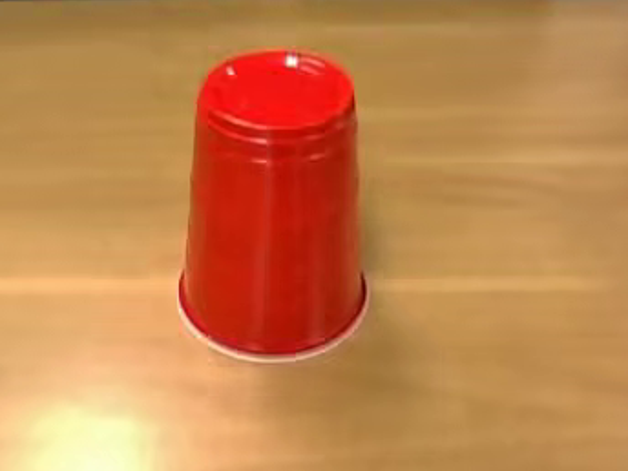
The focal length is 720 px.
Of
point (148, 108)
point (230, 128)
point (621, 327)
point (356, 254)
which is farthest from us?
point (148, 108)

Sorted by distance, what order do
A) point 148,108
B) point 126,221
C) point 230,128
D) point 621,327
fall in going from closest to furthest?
point 230,128, point 621,327, point 126,221, point 148,108

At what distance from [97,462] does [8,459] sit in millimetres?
38

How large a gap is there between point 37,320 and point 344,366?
15.1 cm

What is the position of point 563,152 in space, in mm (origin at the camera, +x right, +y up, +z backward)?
(151, 50, -469)

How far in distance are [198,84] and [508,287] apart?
0.262 metres

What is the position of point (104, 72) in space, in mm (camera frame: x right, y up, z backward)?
(-154, 120, -520)

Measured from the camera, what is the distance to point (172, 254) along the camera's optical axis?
37.8 centimetres

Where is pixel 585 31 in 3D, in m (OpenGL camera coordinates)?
(0.204, 0.154, -0.594)

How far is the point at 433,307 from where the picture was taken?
14.20 inches

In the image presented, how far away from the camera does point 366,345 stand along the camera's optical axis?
33.9cm

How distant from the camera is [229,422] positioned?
0.300 meters

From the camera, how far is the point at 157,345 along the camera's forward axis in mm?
329

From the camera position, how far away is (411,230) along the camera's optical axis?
0.404m

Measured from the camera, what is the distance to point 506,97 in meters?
0.516

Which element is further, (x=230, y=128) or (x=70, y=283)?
(x=70, y=283)

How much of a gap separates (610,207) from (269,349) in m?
0.223

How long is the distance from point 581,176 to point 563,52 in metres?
0.156

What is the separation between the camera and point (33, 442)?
0.284 m

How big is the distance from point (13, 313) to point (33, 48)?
0.285 meters

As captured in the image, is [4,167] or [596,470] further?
[4,167]

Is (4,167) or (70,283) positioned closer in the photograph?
(70,283)

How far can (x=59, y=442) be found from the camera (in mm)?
285
